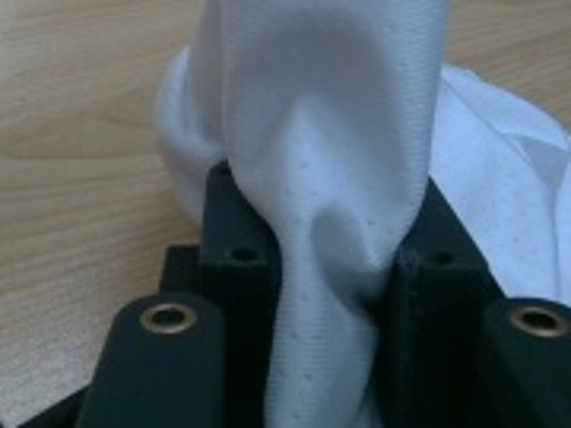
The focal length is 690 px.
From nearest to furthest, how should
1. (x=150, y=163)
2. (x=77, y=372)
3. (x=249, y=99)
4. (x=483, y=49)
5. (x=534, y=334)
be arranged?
(x=534, y=334) < (x=249, y=99) < (x=77, y=372) < (x=150, y=163) < (x=483, y=49)

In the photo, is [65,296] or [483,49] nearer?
[65,296]

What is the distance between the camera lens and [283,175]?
0.089m

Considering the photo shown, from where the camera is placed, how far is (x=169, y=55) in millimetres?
200

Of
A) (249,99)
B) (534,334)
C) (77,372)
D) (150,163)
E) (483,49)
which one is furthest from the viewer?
(483,49)

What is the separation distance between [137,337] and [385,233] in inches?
1.34

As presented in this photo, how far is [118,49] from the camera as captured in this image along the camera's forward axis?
7.72 inches

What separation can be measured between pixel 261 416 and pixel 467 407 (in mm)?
24

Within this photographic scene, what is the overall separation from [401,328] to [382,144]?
2.3cm

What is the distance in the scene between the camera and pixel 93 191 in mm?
165

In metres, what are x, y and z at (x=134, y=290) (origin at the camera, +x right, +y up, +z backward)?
(-0.034, -0.017, -0.153)

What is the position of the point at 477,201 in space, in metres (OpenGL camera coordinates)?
(0.039, 0.003, -0.144)

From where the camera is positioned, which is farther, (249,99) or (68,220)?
(68,220)

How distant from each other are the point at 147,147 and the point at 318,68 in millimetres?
97

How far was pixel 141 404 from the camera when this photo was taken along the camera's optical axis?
61mm

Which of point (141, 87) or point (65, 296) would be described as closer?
point (65, 296)

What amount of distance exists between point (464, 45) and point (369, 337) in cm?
18.1

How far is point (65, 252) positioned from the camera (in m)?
0.153

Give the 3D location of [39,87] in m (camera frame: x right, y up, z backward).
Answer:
(-0.066, 0.034, -0.179)

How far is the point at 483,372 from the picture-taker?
7.3 centimetres

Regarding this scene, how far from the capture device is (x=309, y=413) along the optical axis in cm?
8.3

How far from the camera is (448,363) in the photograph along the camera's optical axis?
3.22 inches
